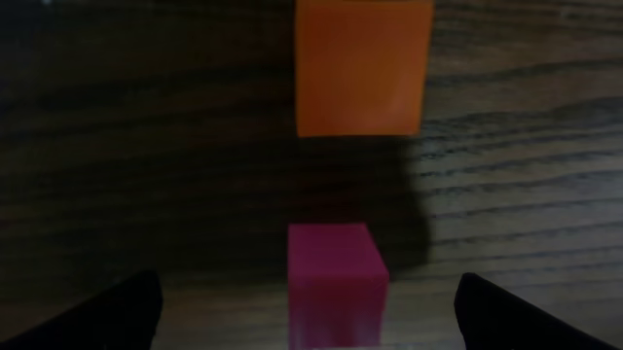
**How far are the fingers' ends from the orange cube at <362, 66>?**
Approx. 6.8 cm

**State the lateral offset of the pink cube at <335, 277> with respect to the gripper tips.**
0.8 cm right

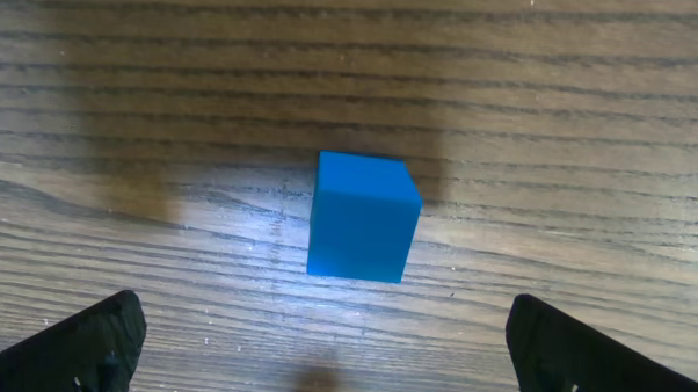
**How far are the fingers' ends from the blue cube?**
Approx. 2.7 cm

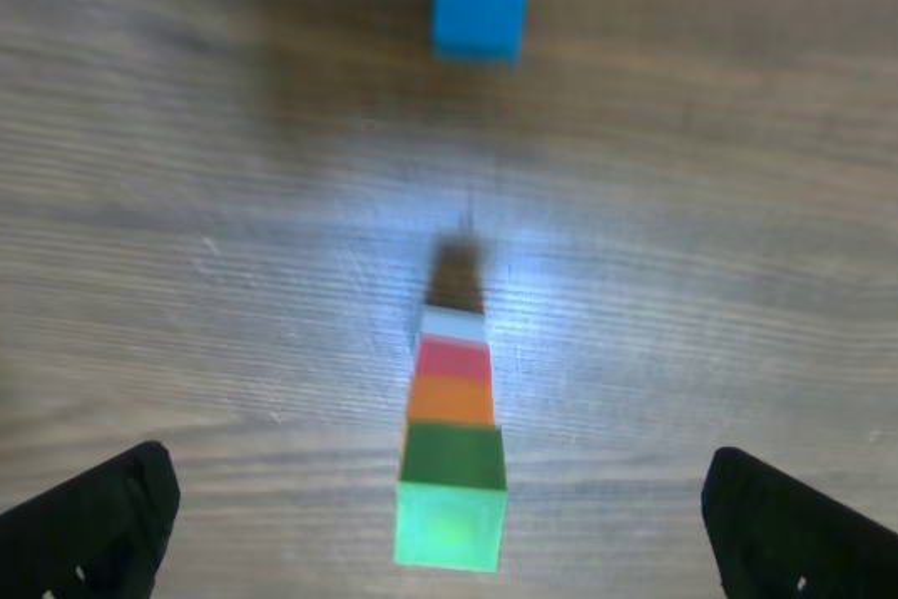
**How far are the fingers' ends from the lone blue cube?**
Approx. 12.7 cm

